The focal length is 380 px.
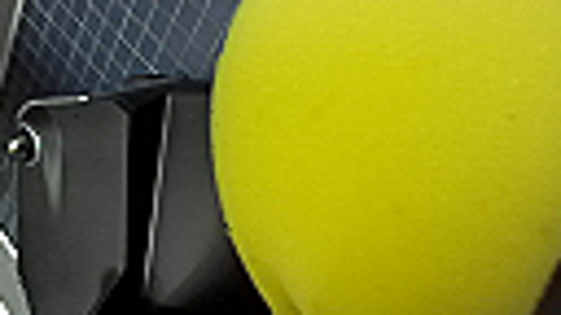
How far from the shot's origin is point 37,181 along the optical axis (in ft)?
1.611

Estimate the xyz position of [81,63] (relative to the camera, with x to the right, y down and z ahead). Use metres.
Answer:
(-0.430, -0.203, 0.828)

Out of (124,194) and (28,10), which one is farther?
(28,10)

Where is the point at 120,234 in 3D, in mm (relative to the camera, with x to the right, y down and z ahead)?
(-177, 85, 423)

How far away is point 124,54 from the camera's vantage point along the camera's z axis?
0.753 meters

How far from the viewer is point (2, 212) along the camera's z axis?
3.946 feet

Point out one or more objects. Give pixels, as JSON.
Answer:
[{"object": "bright yellow sponge", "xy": [418, 142]}]

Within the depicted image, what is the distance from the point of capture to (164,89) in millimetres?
449

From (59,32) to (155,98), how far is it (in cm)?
57.7

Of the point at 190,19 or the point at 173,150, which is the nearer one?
the point at 173,150

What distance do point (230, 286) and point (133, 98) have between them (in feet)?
0.767

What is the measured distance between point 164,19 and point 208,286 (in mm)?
490

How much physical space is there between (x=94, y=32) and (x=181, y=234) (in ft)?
1.868

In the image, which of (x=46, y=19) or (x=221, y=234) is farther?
(x=46, y=19)

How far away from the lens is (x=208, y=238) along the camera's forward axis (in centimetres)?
40.0

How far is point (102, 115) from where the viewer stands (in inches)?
16.57

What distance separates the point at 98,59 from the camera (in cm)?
79.6

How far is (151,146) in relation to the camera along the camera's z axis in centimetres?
43.1
